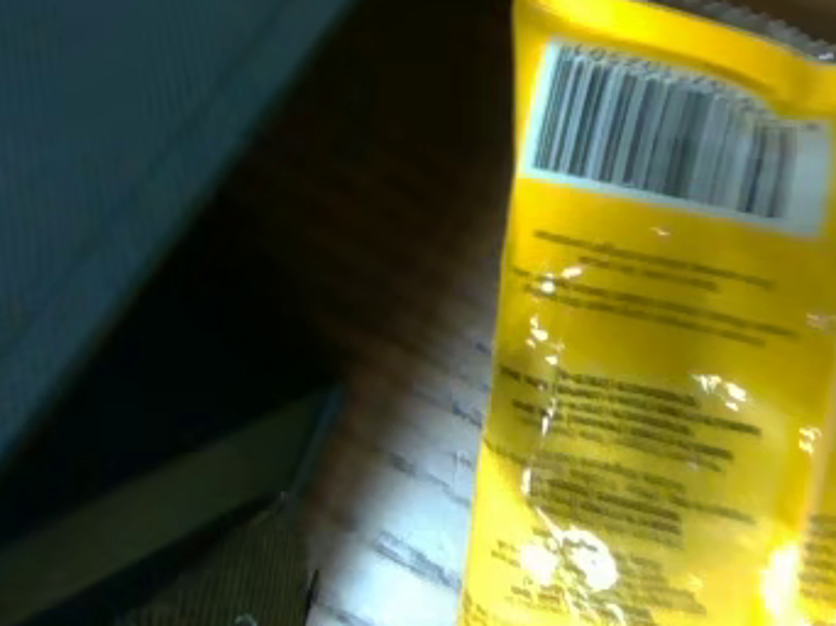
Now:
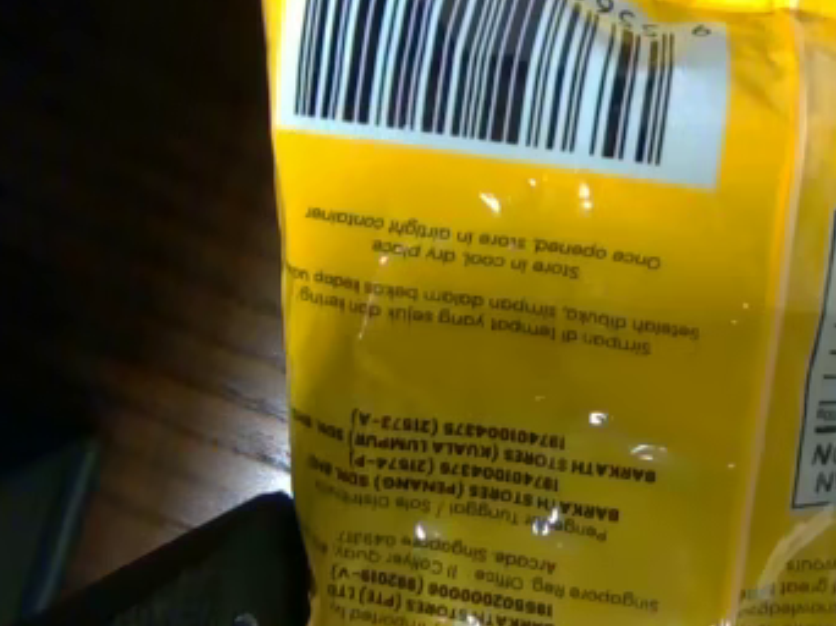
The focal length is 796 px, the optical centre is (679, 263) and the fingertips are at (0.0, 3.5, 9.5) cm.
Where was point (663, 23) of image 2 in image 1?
[787, 119]
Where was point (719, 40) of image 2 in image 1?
[825, 133]
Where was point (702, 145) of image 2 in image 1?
[811, 207]
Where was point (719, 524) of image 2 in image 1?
[801, 469]
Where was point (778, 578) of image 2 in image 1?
out of view
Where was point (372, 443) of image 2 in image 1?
[567, 392]
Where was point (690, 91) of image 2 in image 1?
[804, 169]
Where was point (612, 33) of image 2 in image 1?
[753, 125]
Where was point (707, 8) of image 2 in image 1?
[817, 109]
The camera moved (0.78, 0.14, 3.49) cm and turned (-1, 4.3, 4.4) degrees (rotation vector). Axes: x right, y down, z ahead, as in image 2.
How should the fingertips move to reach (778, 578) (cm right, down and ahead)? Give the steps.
Match in image 1: out of view, so can't triangulate
Estimated depth ≈ 8.0 cm
Right of the camera = (x − centre x) × depth / focal length = (778 − 679) × 8.0 / 796 = 1.0 cm
Down from the camera = (y − centre y) × depth / focal length = (578 − 263) × 8.0 / 796 = 3.2 cm
Offset = (right, down, depth) − fingertips = (1.0, 3.2, 8.0) − (0.0, 3.5, 9.5) = (1.0, -0.3, -1.5) cm
Would closing now pinch that exact spot? yes
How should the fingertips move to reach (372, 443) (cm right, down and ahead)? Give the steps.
Match in image 1: (567, 392)
Lens distortion: small
Without the rotation = (567, 392) rotated by (1, -4.3, -4.4) degrees = (516, 390)
Shift in x = 516 − 372 = 144 px
Pixels from centre = 516 − 679 = -163 px
Depth = (focal length × move right − pixels from centre × move ahead) / shift = (796 × 0.78 − (-163) × 3.49) / 144 = (620.88 − (-568.87)) / 144 = 1189.75 / 144 = 8.3 cm
Right of the camera = (x − centre x) × depth / focal length = (372 − 679) × 8.3 / 796 = -3.2 cm
Down from the camera = (y − centre y) × depth / focal length = (443 − 263) × 8.3 / 796 = 1.9 cm
Offset = (right, down, depth) − fingertips = (-3.2, 1.9, 8.3) − (0.0, 3.5, 9.5) = (-3.2, -1.6, -1.2) cm
Would closing now pinch that exact spot? no
